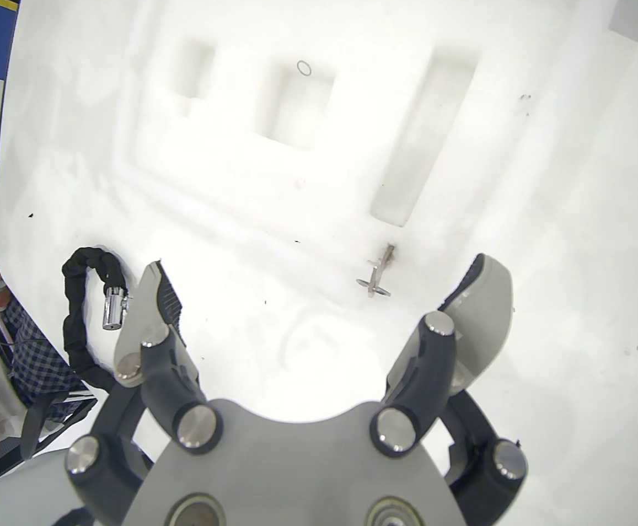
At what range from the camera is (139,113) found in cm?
20.5

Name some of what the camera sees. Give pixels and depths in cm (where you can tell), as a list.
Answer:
- white foam block (348,203): 16.3 cm
- small wire ring (305,68)
- small metal key (378,276): 16.2 cm

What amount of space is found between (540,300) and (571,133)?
0.098m

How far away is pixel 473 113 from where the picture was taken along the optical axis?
128 millimetres

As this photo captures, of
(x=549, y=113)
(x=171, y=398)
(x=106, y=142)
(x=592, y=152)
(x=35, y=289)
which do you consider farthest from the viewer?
(x=35, y=289)

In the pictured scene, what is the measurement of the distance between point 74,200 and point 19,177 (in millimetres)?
186

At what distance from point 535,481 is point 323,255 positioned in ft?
0.724

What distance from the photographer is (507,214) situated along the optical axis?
0.131 m

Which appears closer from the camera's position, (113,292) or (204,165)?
(204,165)

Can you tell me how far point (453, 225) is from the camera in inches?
5.60

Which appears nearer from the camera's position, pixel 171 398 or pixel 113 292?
pixel 171 398

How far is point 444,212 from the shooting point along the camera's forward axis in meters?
0.143

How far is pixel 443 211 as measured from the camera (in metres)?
0.143

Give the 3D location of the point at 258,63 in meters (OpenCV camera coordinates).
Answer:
(-0.041, -0.134, 0.164)

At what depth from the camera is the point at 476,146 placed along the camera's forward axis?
0.131 m

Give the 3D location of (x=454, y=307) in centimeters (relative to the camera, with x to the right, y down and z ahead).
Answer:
(4.4, 1.5, 8.8)

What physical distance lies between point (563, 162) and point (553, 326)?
0.321ft

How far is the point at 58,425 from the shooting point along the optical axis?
0.669 metres
